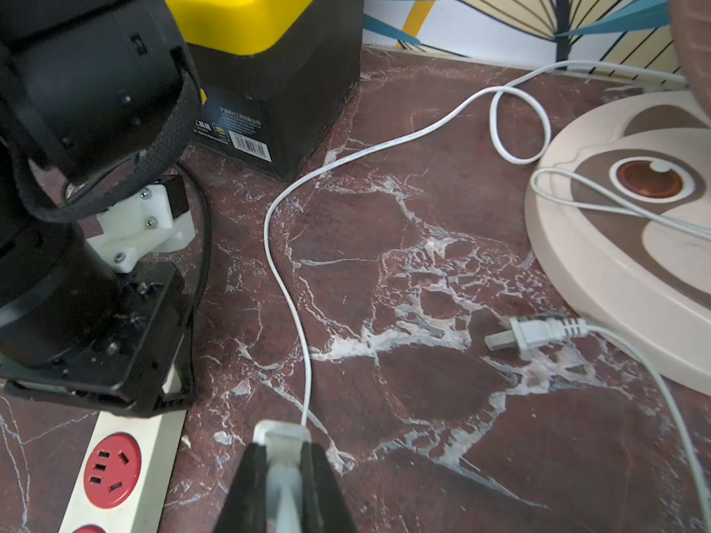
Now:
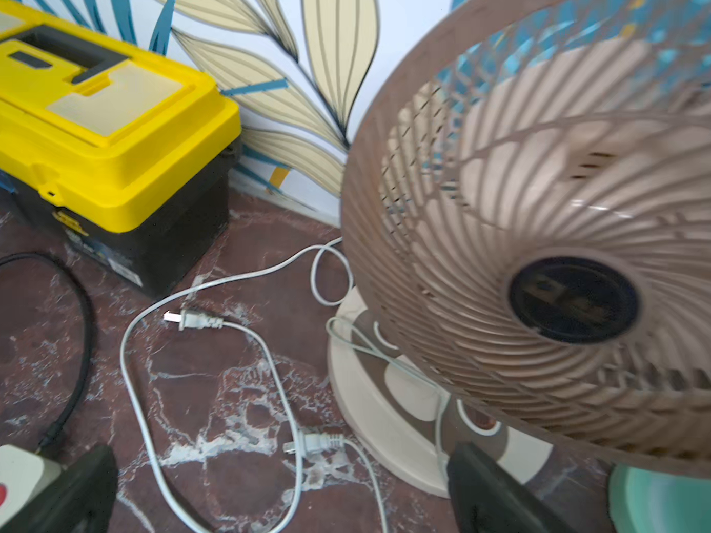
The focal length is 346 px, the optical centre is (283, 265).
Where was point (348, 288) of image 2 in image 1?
[546, 140]
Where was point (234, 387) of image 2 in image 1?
[398, 272]
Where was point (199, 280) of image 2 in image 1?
[332, 155]
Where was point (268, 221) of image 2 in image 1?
[410, 76]
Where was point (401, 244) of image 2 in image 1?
out of view
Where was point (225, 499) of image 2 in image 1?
[411, 400]
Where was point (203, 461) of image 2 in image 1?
[374, 356]
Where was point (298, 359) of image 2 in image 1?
[483, 235]
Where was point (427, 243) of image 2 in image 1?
out of view
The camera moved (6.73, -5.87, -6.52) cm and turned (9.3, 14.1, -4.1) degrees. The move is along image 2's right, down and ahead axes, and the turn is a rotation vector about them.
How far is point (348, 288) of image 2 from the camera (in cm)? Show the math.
Same point in image 1: (546, 140)
Lens distortion: small, but non-square pixels can throw off triangulation
Depth by eye ≈ 41.4 cm
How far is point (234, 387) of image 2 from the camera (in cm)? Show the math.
Same point in image 1: (398, 272)
Lens distortion: small, but non-square pixels can throw off triangulation
Depth by eye ≈ 33.6 cm
